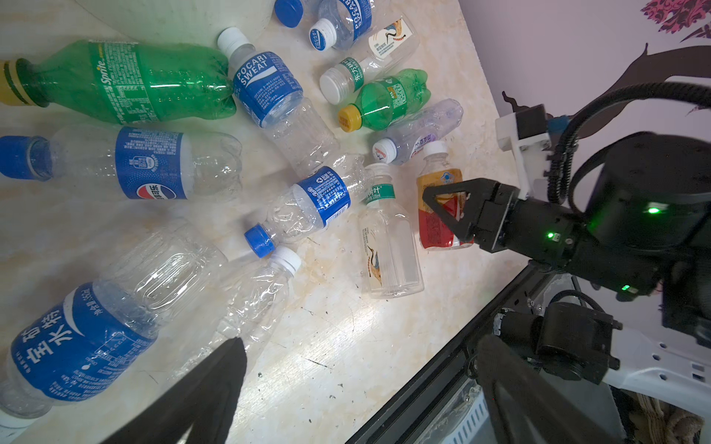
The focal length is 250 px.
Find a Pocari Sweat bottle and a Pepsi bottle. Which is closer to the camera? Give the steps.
Pocari Sweat bottle: pixel (322, 196), depth ≈ 26.5 cm
Pepsi bottle: pixel (107, 162), depth ≈ 19.1 cm
Depths: 19.1 < 26.5
Answer: Pepsi bottle
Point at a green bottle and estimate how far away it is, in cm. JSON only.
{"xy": [391, 97], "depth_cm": 33.4}
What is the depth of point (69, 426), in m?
0.193
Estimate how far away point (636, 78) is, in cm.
43.6
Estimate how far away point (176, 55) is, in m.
0.222
